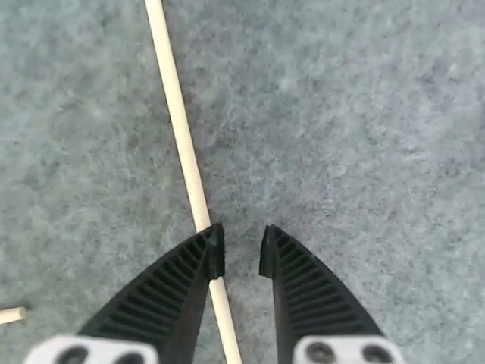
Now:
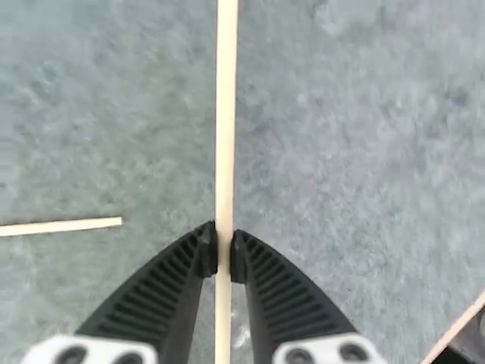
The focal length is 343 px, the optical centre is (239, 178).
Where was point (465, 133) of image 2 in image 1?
out of view
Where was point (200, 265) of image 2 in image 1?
on the gripper
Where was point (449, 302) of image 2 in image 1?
out of view
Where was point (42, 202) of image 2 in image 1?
out of view
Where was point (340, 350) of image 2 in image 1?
on the gripper
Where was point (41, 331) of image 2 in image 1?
out of view
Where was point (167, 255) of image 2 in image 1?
on the gripper
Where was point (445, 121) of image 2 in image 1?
out of view
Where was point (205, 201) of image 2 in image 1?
hidden
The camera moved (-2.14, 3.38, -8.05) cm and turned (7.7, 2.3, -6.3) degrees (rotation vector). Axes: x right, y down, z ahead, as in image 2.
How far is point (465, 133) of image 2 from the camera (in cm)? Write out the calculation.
Match in image 1: out of view, so can't triangulate
Depth ≈ 21.5 cm
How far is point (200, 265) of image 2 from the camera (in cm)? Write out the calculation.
Match in image 1: it moves with the camera, so can't triangulate
Depth ≈ 11.5 cm
